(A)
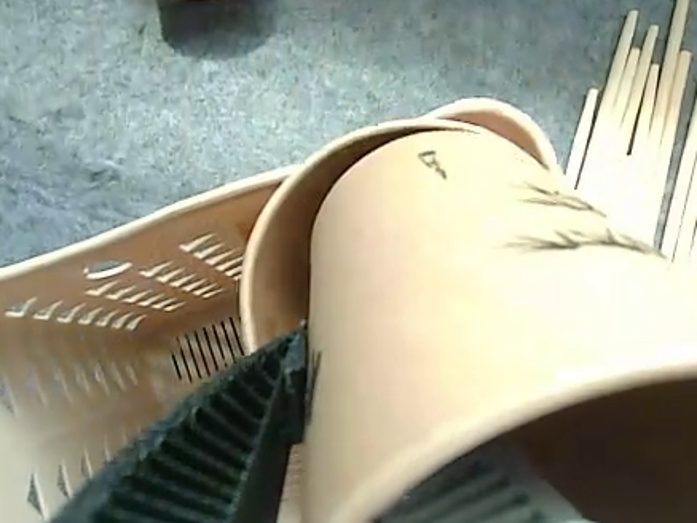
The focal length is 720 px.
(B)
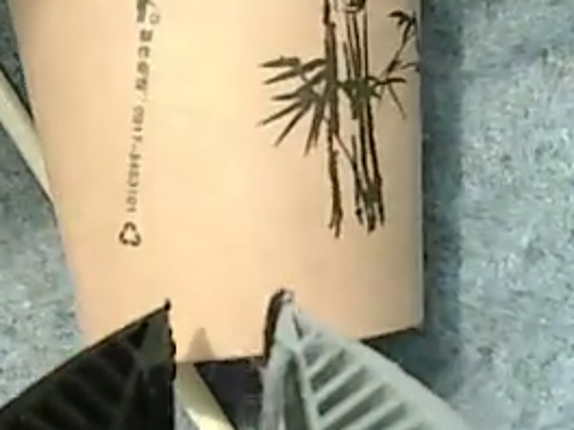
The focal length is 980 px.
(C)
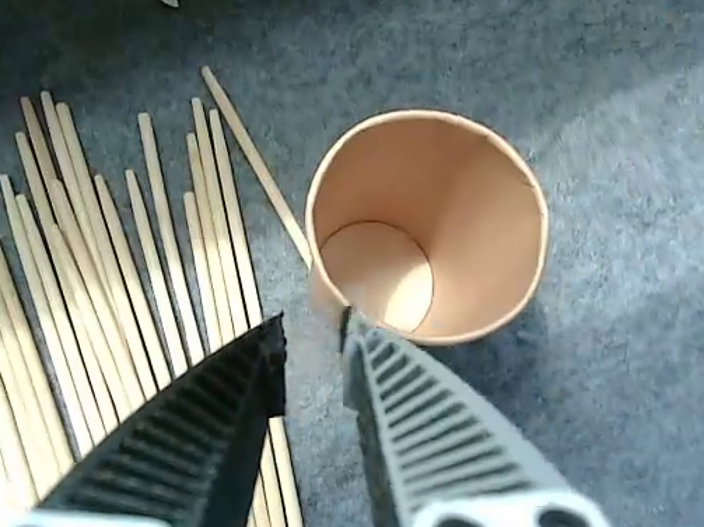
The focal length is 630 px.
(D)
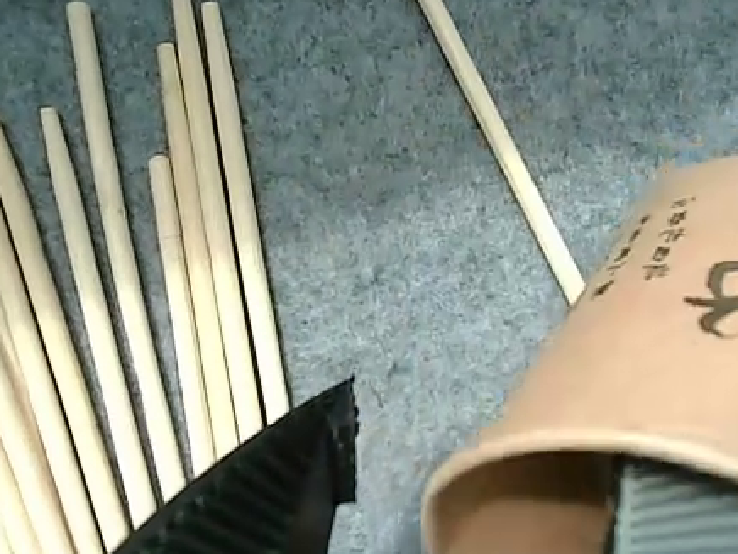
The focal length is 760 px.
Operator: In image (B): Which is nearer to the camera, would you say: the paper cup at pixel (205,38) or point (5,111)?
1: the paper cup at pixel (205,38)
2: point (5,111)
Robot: 1
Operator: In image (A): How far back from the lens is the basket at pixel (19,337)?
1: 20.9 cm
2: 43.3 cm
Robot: 1
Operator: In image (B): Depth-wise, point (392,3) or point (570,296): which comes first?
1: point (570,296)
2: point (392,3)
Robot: 2
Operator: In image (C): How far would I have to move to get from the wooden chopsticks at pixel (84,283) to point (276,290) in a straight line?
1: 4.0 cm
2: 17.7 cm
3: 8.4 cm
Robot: 3
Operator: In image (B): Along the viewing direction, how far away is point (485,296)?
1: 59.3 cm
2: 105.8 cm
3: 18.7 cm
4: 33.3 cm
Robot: 3
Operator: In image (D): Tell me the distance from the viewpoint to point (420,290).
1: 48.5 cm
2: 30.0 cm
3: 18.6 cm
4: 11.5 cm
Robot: 3
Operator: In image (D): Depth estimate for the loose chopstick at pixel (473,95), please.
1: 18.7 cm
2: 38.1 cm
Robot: 1
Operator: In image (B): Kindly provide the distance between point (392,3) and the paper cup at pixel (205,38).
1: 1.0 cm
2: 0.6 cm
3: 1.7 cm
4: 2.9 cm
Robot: 4
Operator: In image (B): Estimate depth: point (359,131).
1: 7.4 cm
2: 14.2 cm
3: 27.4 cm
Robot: 2
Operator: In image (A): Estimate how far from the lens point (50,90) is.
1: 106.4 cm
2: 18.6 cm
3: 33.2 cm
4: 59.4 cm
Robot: 3
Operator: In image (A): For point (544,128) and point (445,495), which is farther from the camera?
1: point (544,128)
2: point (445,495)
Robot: 1
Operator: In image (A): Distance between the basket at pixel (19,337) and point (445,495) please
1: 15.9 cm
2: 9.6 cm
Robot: 1
